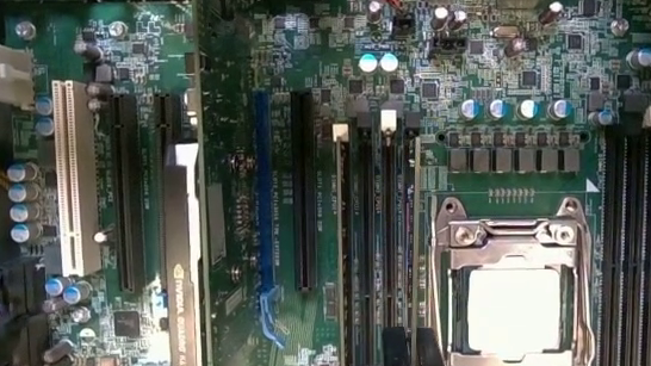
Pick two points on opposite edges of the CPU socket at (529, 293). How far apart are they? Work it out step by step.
Physical size ≈ 7.4 cm
Endpoints: (433, 293), (589, 293)
Size in pixels = 589 - 433 = 156 px
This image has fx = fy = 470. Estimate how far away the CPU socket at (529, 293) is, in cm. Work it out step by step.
Depth = focal length · physical size / size in pixels = 470 · 7.4 / 156 = 22.3 cm
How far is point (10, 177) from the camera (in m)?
0.21
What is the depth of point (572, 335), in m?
0.22
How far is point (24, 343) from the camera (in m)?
0.20
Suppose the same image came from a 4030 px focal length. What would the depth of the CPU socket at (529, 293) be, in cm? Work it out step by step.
Depth = focal length · physical size / size in pixels = 4030 · 7.4 / 156 = 191.2 cm
